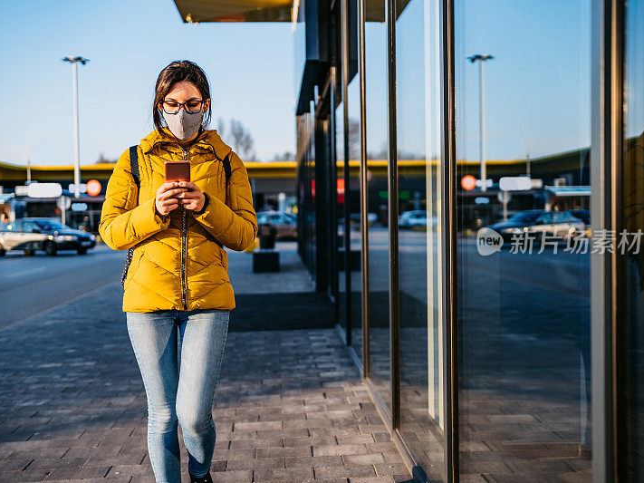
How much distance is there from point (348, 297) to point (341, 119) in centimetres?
199

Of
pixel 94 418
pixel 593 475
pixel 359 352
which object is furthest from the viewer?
pixel 359 352

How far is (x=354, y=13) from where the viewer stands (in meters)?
5.59

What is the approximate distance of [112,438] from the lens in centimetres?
408

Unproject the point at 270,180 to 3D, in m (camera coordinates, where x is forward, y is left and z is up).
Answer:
(51.87, 4.11, 4.83)

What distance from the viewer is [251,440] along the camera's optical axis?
13.2ft

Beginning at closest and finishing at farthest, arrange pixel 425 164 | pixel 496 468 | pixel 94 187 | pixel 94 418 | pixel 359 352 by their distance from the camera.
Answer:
1. pixel 496 468
2. pixel 425 164
3. pixel 94 418
4. pixel 359 352
5. pixel 94 187

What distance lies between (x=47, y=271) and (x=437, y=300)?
17641 mm

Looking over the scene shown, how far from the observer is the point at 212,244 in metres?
2.66

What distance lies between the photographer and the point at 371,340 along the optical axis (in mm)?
5110

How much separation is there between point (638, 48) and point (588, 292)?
21.6 inches

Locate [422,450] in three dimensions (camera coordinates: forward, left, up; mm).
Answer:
(3347, -515, -1072)

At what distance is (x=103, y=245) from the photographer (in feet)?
121

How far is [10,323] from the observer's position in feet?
29.6

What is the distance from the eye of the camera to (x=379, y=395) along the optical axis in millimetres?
4692

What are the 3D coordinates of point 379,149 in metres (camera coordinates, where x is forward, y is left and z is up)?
(4.56, -0.40, 0.65)

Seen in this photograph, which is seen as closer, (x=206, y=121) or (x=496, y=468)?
(x=496, y=468)

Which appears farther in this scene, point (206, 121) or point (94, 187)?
point (94, 187)

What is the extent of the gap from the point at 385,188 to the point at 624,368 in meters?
2.93

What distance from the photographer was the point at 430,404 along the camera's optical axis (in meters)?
3.23

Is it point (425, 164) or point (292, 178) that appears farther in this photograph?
point (292, 178)

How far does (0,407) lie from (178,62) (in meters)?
3.40

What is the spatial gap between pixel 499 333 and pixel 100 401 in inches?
140
